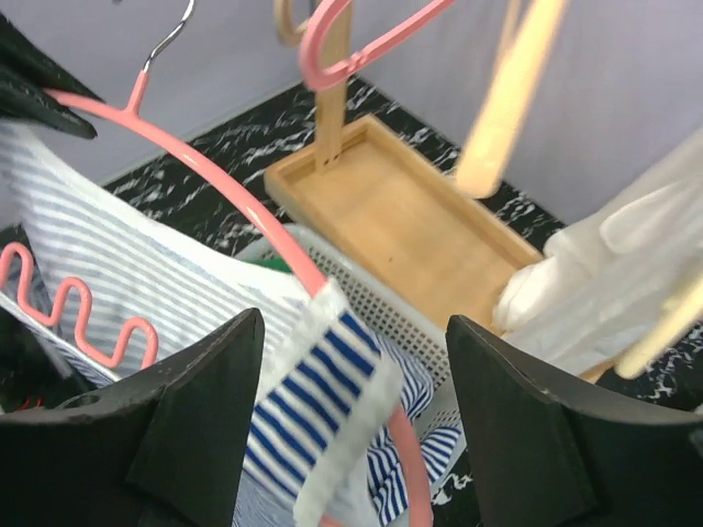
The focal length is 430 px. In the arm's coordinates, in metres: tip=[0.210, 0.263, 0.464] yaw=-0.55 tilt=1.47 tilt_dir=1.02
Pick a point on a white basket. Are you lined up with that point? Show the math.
White basket: at (389, 315)
Where the gripper would land, going straight down: (349, 336)
Error right in the image ≈ 0.069 m
Error up in the image ≈ 0.194 m
Image right, in the arm's axes = (cos(yaw), sin(yaw)) = (cos(-0.55), sin(-0.55)) = (0.853, -0.523)
Image up, in the arm's axes = (-sin(yaw), cos(yaw)) = (0.523, 0.853)
Move = error right · image right + error up · image up = 0.069 · (0.853, -0.523) + 0.194 · (0.523, 0.853) = (0.160, 0.129) m
New position = tip + move = (0.210, 0.263) + (0.160, 0.129) = (0.370, 0.392) m
Length of the move = √(0.160² + 0.129²) = 0.206 m
Lined up (within 0.02 m)? 0.206 ≥ 0.02, so no
